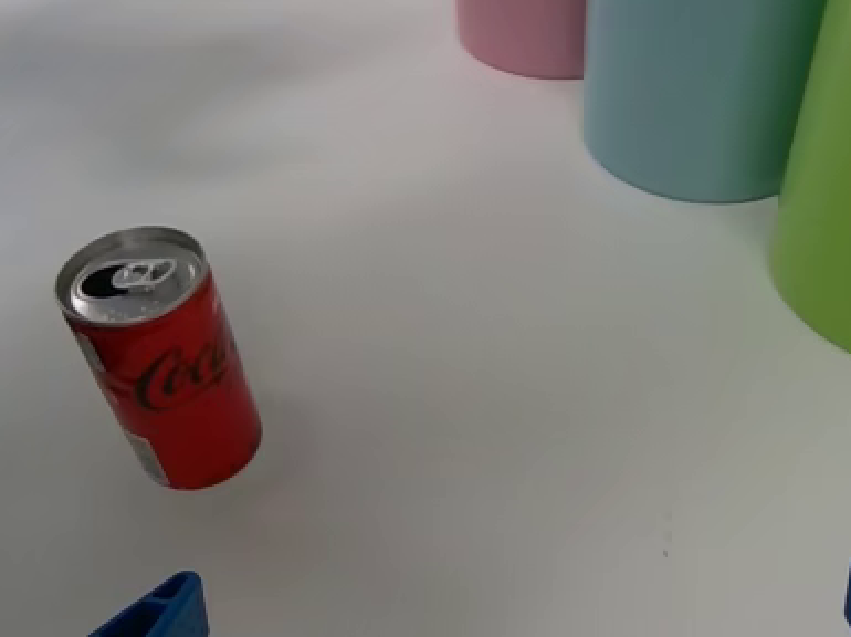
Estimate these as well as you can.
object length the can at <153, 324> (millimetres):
108
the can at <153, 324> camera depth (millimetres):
295
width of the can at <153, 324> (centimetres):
5
